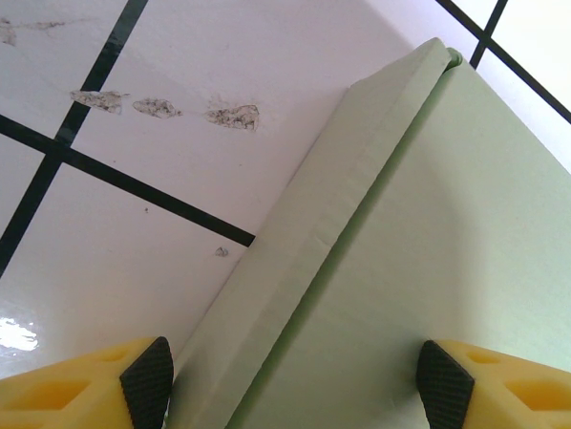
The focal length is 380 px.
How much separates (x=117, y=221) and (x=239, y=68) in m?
0.053

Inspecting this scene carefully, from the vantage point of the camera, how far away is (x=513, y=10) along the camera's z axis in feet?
0.446

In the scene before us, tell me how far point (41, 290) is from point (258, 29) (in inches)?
3.53

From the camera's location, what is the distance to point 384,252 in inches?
3.18

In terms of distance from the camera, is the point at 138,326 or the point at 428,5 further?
the point at 428,5

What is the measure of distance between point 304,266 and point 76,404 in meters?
0.045

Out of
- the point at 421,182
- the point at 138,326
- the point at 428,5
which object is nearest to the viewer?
the point at 421,182

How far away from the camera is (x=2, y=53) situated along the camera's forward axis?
0.286 ft

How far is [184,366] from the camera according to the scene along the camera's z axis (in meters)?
0.096

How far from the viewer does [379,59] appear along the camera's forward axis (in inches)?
4.72

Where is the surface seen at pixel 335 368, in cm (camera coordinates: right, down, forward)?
(1.1, 3.3, 8.0)

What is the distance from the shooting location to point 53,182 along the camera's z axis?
93mm

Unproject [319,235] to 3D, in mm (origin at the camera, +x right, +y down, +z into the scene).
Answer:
(7, 4, 76)

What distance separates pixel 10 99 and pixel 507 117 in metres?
0.118

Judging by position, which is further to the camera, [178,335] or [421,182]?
[178,335]

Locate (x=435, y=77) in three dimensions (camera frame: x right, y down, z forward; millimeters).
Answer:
(32, -29, 80)

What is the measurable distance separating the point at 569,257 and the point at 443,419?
0.058m

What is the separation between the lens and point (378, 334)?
83 millimetres

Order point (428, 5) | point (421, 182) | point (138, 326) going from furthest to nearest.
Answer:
1. point (428, 5)
2. point (138, 326)
3. point (421, 182)

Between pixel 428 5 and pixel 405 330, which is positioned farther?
pixel 428 5

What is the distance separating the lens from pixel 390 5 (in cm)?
11.9

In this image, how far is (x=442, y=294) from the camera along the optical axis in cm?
8.9

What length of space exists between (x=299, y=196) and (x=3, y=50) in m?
0.077
